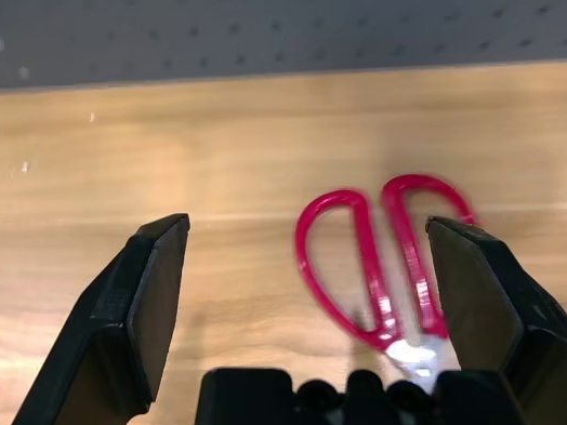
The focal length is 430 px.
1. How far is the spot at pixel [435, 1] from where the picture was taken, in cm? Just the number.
22.0
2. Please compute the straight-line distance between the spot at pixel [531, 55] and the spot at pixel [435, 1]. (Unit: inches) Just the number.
3.0
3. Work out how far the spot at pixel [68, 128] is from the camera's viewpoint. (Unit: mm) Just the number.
276
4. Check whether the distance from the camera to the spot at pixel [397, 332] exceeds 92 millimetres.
Yes.
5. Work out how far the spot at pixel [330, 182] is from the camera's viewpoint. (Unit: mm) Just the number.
242
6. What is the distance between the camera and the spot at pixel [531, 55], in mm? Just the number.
251
